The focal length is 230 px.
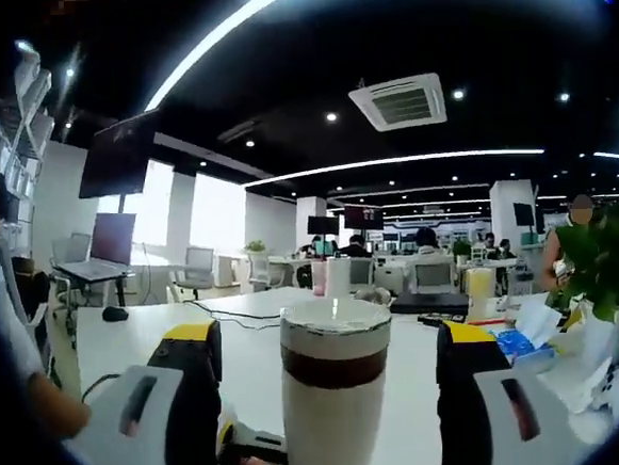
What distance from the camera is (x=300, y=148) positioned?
418.5cm

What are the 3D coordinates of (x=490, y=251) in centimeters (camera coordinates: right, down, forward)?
(254.7, 29.8, 242.2)

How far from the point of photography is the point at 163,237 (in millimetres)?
3882

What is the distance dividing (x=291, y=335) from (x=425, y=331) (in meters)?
0.63

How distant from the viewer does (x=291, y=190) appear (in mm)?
6381

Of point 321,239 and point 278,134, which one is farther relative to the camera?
point 321,239

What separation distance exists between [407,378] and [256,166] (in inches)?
204.48

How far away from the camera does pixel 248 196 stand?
228.38 inches

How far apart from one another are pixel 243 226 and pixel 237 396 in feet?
18.83

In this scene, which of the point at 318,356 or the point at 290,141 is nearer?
the point at 318,356

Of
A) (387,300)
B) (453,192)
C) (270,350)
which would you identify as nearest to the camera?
(270,350)

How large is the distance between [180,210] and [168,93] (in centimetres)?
292.6

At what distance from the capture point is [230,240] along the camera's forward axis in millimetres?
5402

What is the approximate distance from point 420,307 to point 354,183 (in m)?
5.46

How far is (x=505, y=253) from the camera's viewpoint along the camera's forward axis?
2308mm

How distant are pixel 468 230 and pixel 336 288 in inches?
218.87

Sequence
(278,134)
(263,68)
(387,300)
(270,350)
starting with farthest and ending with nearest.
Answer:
(278,134) → (263,68) → (387,300) → (270,350)

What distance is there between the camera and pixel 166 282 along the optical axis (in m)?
2.23

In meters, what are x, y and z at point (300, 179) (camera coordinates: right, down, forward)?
(-0.227, -1.361, 5.711)

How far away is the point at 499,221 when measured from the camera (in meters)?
3.88

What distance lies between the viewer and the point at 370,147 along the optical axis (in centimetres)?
391.5

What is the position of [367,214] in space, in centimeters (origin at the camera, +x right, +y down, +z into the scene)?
(85.8, -26.2, 328.1)

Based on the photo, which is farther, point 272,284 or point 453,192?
point 453,192
